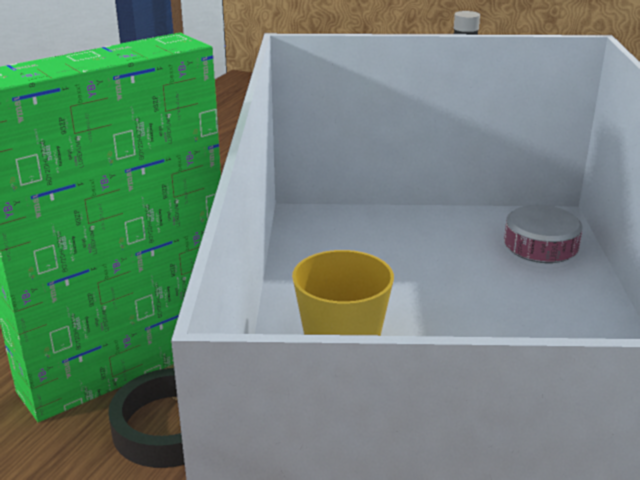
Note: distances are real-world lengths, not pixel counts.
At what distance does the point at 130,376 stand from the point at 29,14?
4.892 m

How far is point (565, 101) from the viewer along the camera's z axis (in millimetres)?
987

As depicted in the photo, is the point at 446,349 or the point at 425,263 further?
the point at 425,263

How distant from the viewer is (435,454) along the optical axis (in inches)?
18.69

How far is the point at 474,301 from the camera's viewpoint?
86.5 centimetres

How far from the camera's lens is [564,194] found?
104.7 centimetres

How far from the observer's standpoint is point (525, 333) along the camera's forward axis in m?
0.815

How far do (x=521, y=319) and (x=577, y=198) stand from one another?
0.917 feet

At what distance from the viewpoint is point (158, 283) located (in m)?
0.728

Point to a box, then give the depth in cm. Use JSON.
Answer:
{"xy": [101, 212], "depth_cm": 66.5}

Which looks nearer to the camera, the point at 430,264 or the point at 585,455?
the point at 585,455

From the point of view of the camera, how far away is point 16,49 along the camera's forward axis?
14.624 feet

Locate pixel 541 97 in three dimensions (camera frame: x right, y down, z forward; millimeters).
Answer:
(263, -169, 986)

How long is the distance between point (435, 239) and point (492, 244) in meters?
0.066

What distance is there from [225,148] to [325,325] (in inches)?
22.27

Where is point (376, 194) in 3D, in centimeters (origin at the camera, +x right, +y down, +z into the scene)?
(7.2, -5.8, 105.3)

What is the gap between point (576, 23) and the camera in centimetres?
125.9

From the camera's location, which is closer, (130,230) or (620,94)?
(130,230)
